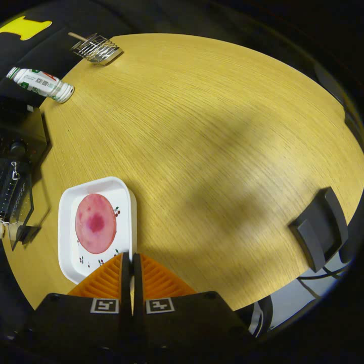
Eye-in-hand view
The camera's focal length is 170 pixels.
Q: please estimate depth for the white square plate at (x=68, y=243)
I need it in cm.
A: Around 18.6 centimeters
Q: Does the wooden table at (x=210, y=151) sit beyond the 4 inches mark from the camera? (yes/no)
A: Yes
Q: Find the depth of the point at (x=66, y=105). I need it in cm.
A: Around 29.0 centimeters
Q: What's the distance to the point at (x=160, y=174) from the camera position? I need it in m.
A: Around 0.191 meters
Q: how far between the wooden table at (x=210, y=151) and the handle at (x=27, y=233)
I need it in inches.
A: Around 16.2 inches
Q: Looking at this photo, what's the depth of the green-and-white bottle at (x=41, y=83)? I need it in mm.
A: Around 205 millimeters
